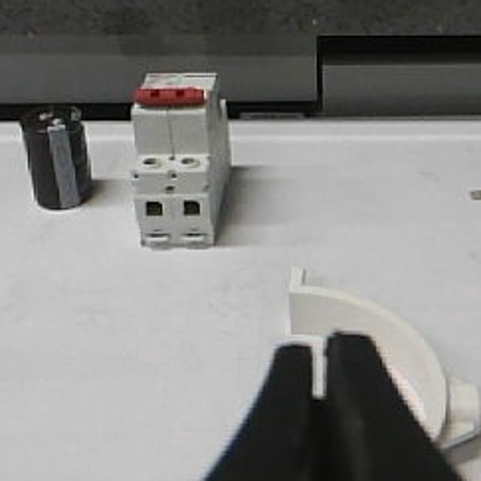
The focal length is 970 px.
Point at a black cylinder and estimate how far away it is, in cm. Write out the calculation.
Position in the image: (54, 133)
Opposite edges: (49, 108), (66, 209)
Size in the image = √((66 − 49)² + (209 − 108)²) = 102 px
True size ≈ 5.2 cm
Depth = focal length × true size / size in the image = 970 × 5.2 / 102 = 49.5 cm
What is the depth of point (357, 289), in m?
0.43
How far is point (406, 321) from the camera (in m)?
0.38
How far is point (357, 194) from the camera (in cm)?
50.3
